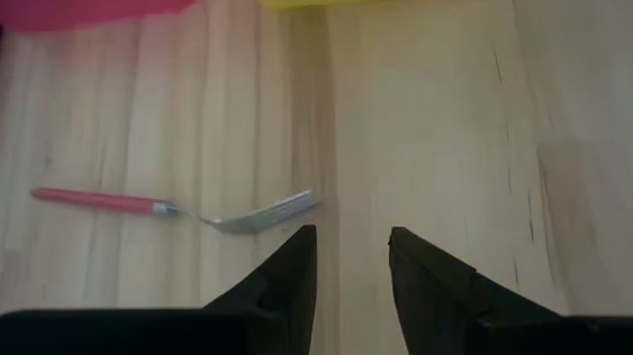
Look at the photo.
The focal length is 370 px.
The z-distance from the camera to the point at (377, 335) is 18.9 cm.
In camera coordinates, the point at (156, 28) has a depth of 27.4 cm.
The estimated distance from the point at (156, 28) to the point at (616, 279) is 32.6 cm.
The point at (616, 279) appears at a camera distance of 17.0 cm.
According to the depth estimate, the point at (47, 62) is 29.1 cm from the camera.
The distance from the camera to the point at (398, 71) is 22.2 cm.
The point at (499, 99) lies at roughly 20.4 cm from the camera.
